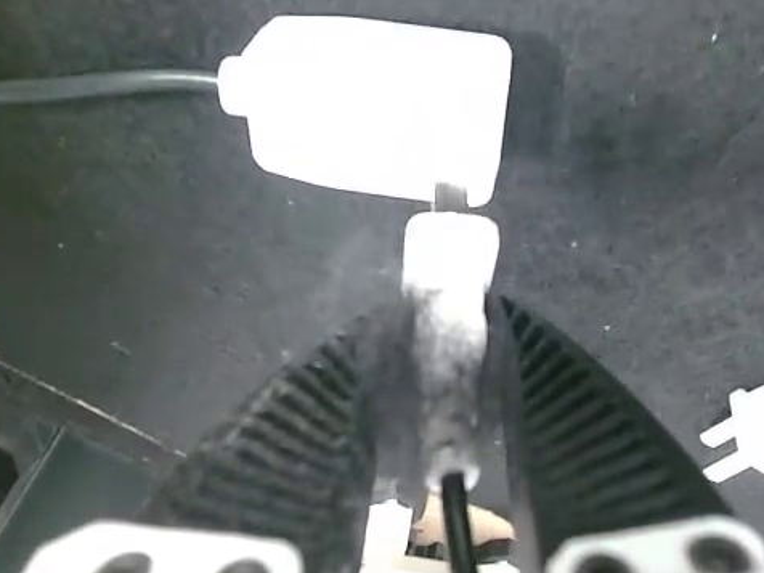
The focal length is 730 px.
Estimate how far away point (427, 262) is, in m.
0.124
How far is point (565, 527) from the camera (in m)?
0.083
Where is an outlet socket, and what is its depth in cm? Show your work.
Position in the image: (374, 103)
Edges: (219, 88), (504, 123)
Size in pixels = sqrt((504 - 219)^2 + (123 - 88)^2) = 287 px
Real size: about 5.6 cm
Depth = focal length * real size / size in pixels = 730 * 5.6 / 287 = 14.2 cm
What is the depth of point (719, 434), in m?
0.212
